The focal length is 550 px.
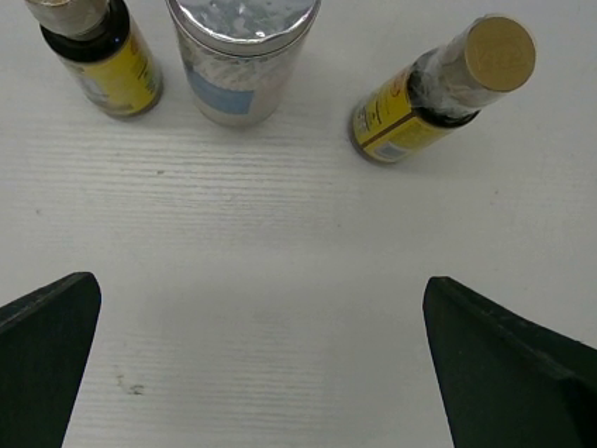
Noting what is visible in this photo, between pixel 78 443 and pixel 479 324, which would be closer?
pixel 479 324

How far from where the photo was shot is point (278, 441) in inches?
13.07

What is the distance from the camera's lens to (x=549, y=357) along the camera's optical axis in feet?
0.296

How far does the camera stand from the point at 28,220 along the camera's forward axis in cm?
31.5

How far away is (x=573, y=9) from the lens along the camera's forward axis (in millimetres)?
366

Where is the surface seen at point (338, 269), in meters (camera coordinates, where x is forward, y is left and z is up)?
(0.340, -0.024, -0.028)

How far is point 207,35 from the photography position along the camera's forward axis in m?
0.188

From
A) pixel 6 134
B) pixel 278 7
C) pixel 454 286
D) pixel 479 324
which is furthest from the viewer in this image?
pixel 6 134

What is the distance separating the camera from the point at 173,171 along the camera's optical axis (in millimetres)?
327

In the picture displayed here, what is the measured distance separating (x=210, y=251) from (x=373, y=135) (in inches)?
4.61

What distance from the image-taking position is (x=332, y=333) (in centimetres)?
33.8

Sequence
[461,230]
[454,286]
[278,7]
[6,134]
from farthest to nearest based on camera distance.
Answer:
[461,230]
[6,134]
[278,7]
[454,286]

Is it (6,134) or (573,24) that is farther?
(573,24)

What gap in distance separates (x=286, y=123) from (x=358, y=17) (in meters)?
0.082

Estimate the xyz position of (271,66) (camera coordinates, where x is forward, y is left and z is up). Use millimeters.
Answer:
(218, 11, 62)

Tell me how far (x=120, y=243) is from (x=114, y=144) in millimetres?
59

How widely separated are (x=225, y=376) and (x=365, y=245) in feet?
0.380

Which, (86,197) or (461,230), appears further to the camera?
(461,230)

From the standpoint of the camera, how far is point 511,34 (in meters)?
0.200

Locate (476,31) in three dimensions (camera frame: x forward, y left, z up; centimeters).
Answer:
(19.8, -6.4, 6.9)

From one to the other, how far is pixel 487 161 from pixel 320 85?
0.118 m

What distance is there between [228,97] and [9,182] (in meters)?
0.150

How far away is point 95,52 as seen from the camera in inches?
8.74
